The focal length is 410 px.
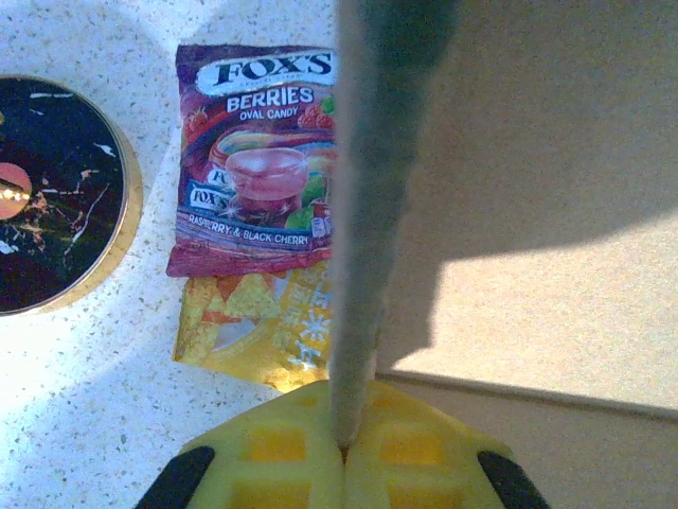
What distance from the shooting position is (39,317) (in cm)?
26.3

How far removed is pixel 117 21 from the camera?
0.958 ft

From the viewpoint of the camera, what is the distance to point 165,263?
0.889 feet

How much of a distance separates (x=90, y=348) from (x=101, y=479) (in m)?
0.081

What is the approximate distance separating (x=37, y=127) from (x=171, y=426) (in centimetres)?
20.7

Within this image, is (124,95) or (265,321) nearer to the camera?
(265,321)

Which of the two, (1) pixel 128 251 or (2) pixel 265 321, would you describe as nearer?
(2) pixel 265 321

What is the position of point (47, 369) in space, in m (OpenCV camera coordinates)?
(-0.186, 0.073, 0.259)

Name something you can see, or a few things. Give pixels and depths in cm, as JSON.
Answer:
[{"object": "yellow snack packet", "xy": [249, 334], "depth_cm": 24.4}, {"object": "berry candy packet", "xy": [260, 159], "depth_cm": 24.2}]

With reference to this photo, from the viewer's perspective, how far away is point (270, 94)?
0.805ft

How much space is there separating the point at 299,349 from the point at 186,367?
3.15 inches

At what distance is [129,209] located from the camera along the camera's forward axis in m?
0.258

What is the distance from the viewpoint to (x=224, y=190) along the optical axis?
0.788ft

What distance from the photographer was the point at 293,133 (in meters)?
0.240

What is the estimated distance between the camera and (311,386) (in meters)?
0.086

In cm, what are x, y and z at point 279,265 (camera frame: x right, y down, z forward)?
(-3.5, 0.7, 24.5)

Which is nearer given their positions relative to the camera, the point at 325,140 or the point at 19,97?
the point at 325,140

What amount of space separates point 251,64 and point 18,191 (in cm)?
16.3
